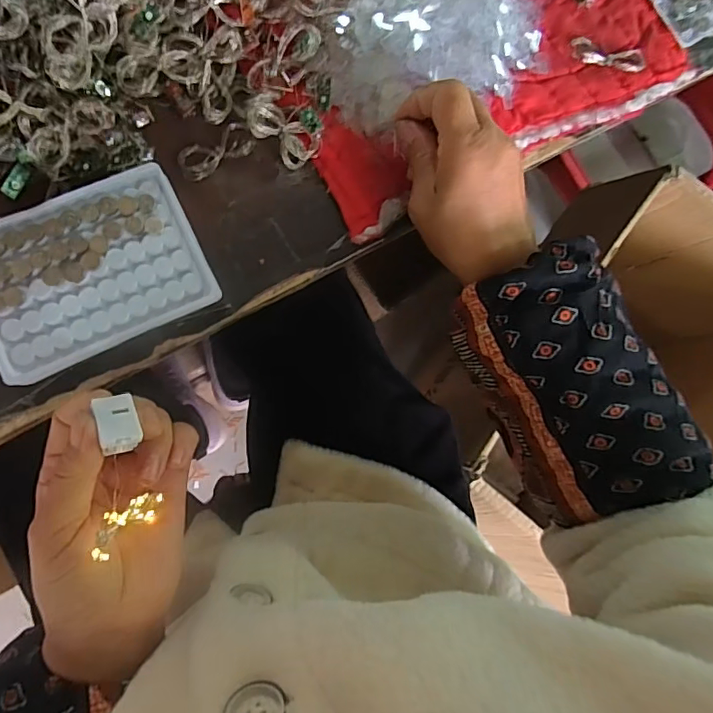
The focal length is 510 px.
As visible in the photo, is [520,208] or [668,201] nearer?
[520,208]

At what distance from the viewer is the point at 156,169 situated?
301 mm

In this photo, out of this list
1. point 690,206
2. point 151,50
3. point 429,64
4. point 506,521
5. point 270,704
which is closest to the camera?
point 270,704

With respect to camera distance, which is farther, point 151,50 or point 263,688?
point 151,50

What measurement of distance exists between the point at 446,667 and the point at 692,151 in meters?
1.415

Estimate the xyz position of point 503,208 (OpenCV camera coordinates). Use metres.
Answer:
(0.084, -0.087, 0.302)

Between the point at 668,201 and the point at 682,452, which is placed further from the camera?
the point at 668,201

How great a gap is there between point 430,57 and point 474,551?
1.193ft

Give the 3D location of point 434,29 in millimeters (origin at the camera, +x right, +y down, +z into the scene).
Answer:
(54, -229, 349)

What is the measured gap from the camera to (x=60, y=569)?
229 millimetres

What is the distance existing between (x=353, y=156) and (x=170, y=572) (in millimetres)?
282

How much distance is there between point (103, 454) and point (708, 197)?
2.505ft

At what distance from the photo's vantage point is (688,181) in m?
0.674

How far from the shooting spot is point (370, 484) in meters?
0.428

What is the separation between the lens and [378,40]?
347 mm

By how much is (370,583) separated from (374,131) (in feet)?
1.041

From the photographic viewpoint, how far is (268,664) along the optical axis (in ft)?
0.703

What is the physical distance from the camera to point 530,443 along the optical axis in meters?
0.337

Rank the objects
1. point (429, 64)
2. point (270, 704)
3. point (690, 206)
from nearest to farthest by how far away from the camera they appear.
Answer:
point (270, 704)
point (429, 64)
point (690, 206)

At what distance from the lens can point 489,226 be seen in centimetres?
30.1

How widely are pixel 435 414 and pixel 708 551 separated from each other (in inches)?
9.48

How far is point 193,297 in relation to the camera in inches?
12.00

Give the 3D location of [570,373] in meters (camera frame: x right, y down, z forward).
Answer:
(0.120, 0.008, 0.305)
